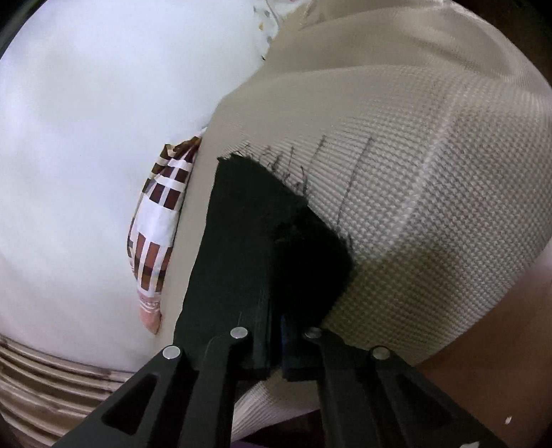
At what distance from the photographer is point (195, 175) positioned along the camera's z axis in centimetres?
42.4

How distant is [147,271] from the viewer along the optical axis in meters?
0.487

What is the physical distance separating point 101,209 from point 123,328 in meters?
0.643

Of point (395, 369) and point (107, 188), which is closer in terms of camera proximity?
point (395, 369)

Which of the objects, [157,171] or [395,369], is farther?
[157,171]

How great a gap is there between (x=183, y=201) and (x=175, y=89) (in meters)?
0.329

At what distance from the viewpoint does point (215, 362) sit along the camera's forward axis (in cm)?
5.7

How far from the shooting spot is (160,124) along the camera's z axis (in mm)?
509

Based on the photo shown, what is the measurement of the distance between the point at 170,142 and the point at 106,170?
0.228 metres

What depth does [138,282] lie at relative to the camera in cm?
50.6

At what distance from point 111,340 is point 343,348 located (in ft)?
4.240

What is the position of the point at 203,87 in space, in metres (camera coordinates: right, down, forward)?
(-0.202, -0.386, 0.498)

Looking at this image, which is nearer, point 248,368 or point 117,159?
point 248,368

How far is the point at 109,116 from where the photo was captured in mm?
429

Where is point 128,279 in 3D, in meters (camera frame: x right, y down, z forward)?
(-0.586, 0.216, 0.695)

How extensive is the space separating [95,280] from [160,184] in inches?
22.65

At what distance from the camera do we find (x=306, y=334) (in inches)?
2.78

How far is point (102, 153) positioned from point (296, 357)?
71.9 cm

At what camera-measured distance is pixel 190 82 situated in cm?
47.6

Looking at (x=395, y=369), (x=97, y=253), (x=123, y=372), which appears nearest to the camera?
(x=395, y=369)

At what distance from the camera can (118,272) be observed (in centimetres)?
66.2

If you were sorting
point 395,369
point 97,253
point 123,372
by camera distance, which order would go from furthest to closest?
point 123,372 → point 97,253 → point 395,369

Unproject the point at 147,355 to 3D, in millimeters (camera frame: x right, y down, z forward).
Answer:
(-762, 770, 938)
